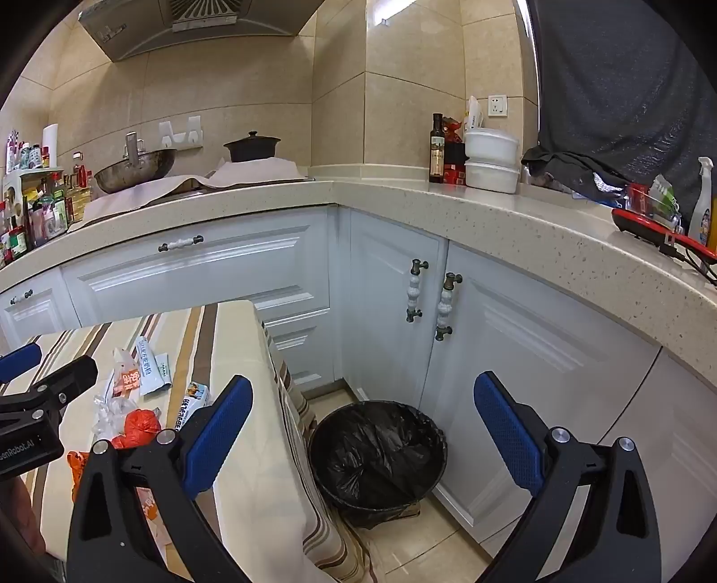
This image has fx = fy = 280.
Depth-wise, which is further back, the spot at [426, 181] or the spot at [322, 170]? Reply in plain English. -> Between the spot at [426, 181] and the spot at [322, 170], the one lying at greater depth is the spot at [322, 170].
Is the separation between the spot at [277, 112] and the camera under 500 mm? -> Nope.
What distance separates the spot at [454, 84] from the spot at [395, 325]? Reply in plain English. -> The real-world distance between the spot at [454, 84] and the spot at [395, 325] is approximately 935 mm.
distance camera the spot at [151, 223]
Reply in plain English. -> Looking through the camera, the spot at [151, 223] is about 476 mm away.
How far is the spot at [454, 84] from where the picture was taken? Reply in plain English. -> The camera sees the spot at [454, 84] at a depth of 762 mm.
